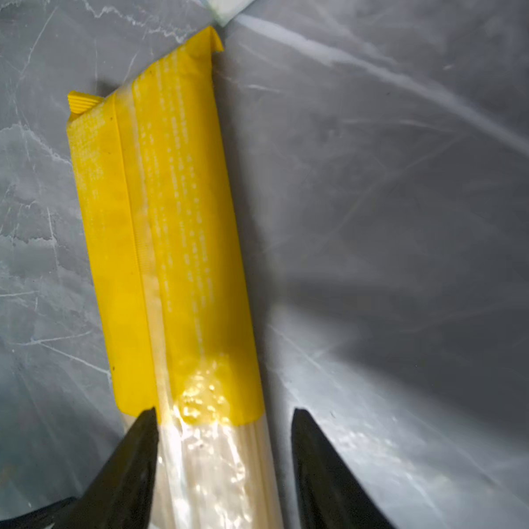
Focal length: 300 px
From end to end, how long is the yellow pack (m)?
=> 0.136 m
